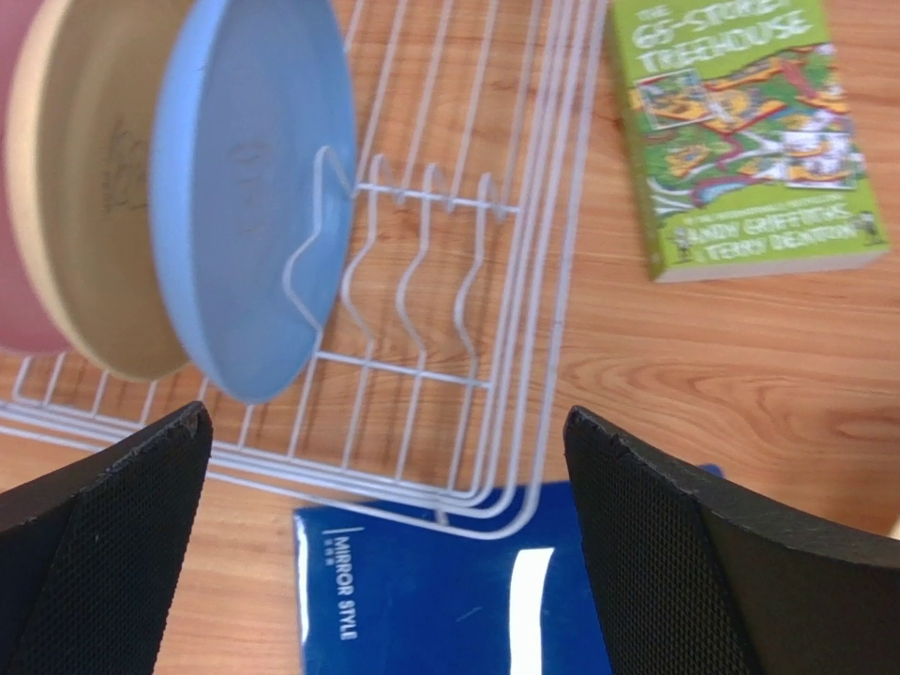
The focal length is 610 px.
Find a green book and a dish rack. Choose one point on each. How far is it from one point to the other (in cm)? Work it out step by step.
Green book: at (753, 186), depth ≈ 36.7 cm
Dish rack: at (403, 437), depth ≈ 36.2 cm
Offset across the image ≈ 26.2 cm
Depth offset = 36.7 − 36.2 = 0.5 cm
Straight-line distance = √(offset across the image² + depth offset²) = √(26.2² + 0.5²) = 26.2 cm
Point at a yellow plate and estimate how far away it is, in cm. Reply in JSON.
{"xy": [99, 40], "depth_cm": 24.2}
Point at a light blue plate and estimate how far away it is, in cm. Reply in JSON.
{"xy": [257, 106], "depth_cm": 28.2}
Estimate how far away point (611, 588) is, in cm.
11.6
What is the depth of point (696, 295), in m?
0.377
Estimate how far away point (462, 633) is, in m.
0.326
